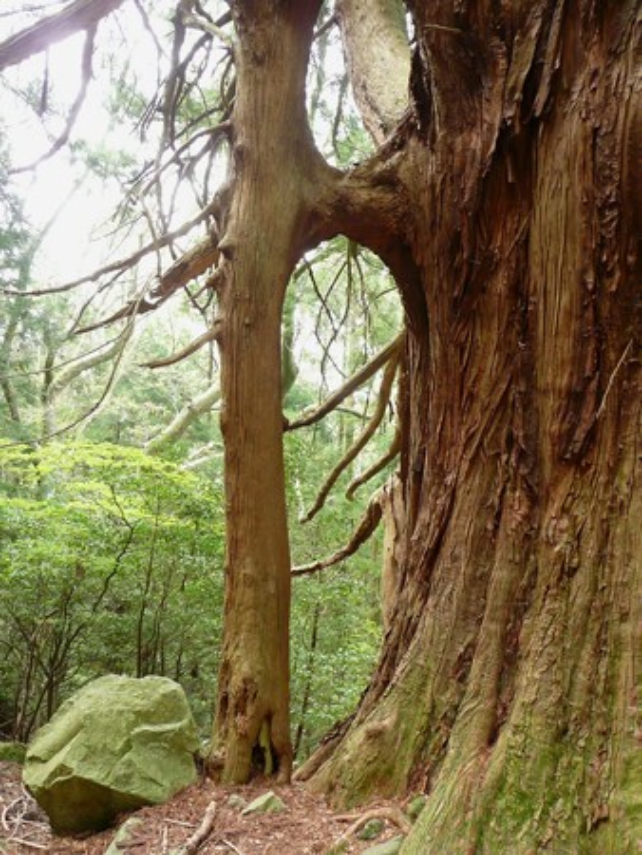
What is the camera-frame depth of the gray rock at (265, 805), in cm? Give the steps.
Opposite edges: (241, 812), (285, 806)
True span across the view ≈ 15.7 cm
Span in pixels = sqrt((285 - 241)^2 + (812 - 806)^2) = 44 px
Focal length ≈ 790 px
Distance = focal length * true span / span in pixels = 790 * 15.7 / 44 = 281.9 cm
